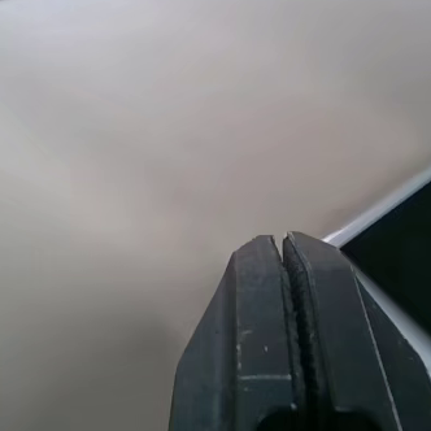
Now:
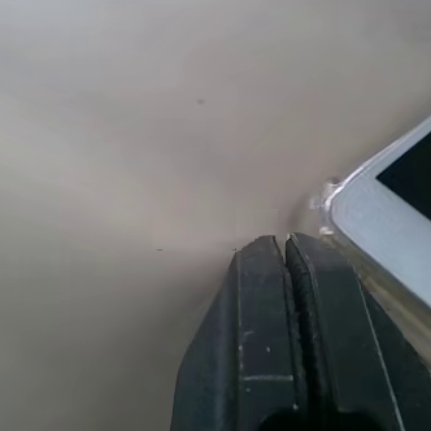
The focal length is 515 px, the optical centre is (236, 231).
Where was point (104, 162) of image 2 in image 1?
[96, 193]
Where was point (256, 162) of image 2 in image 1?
[232, 208]
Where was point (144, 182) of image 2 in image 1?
[129, 214]
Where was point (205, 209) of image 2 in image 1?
[179, 245]
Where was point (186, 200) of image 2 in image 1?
[163, 235]
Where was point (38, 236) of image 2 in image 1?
[27, 253]
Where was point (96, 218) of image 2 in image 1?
[81, 242]
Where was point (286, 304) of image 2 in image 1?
on the gripper
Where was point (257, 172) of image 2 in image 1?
[232, 216]
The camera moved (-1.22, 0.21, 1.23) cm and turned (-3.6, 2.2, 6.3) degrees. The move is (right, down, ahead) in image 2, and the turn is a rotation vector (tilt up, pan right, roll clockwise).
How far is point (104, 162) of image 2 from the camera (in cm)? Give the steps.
In image 1: (96, 193)
Lens distortion: small
Without the rotation = (96, 193) rotated by (3.6, -2.2, -6.3) degrees = (68, 177)
Disparity in x = 68 − 104 = -36 px
Pixels from centre = 68 − 236 = -168 px
Depth = (focal length × move right − pixels from centre × move ahead) ÷ disparity = (515 × (-1.22) − (-168) × 1.23) ÷ (-36) = (-628.3 − (-206.64)) ÷ (-36) = -421.66 ÷ (-36) = 11.7 cm
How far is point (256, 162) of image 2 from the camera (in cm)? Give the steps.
In image 1: (232, 208)
Lens distortion: small
Without the rotation = (232, 208) rotated by (3.6, -2.2, -6.3) degrees = (208, 177)
Disparity in x = 208 − 256 = -48 px
Pixels from centre = 208 − 236 = -28 px
Depth = (focal length × move right − pixels from centre × move ahead) ÷ disparity = (515 × (-1.22) − (-28) × 1.23) ÷ (-48) = (-628.3 − (-34.44)) ÷ (-48) = -593.86 ÷ (-48) = 12.4 cm
